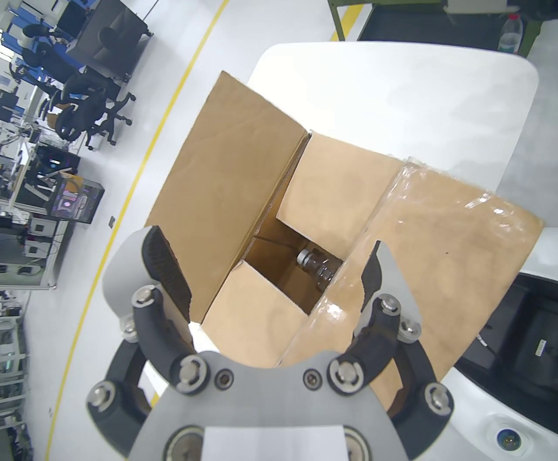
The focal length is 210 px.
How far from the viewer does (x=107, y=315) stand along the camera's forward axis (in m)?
1.83

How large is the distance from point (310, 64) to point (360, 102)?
18.0cm

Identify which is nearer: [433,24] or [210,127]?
[210,127]

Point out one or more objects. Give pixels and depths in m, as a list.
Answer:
- bottle (315,266): 0.349 m

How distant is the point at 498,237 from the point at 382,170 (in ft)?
0.38

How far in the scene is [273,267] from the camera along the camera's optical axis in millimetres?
366

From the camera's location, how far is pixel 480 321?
155 millimetres

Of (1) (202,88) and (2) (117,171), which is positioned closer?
(1) (202,88)

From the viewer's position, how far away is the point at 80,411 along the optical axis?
186.9cm

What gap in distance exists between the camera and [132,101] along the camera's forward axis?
7.614 ft

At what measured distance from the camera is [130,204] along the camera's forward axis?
1.93 metres

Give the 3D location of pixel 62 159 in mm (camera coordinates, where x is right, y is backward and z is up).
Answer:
(-2968, -2754, 1020)

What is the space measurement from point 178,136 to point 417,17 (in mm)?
1713

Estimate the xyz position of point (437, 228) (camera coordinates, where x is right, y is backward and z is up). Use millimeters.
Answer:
(148, -179, 3)

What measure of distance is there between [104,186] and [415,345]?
2971 mm

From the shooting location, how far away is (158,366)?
63mm

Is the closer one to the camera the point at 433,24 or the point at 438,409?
the point at 438,409

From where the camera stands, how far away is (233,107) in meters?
0.24
